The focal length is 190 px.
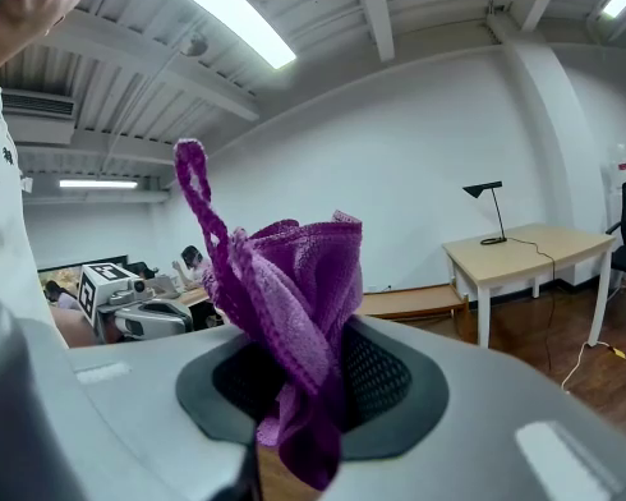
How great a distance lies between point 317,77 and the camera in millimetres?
1522

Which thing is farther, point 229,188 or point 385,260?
point 229,188

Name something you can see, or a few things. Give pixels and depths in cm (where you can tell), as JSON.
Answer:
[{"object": "cloth", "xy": [281, 289]}, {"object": "shelf", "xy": [417, 302], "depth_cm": 90.4}]

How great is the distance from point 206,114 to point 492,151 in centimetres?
318.0

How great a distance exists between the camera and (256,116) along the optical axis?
186.3 cm

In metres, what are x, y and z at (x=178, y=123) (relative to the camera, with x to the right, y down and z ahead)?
(-1.767, -1.566, 1.856)

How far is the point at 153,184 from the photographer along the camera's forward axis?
3059mm

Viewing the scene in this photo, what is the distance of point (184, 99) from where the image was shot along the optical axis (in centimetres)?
149.0

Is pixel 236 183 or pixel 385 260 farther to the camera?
pixel 236 183

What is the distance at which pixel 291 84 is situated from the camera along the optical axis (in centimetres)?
164.0

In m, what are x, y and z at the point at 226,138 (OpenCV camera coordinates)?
(-1.167, -1.449, 2.168)

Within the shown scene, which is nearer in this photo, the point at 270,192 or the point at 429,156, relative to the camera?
the point at 429,156

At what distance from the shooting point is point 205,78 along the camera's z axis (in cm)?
117.2

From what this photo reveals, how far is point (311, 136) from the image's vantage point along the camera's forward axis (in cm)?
182.7

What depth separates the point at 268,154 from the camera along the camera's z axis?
2073mm

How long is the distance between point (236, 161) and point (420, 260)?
97.39 inches

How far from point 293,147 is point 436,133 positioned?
4.846 feet

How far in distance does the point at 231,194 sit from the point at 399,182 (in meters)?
2.08
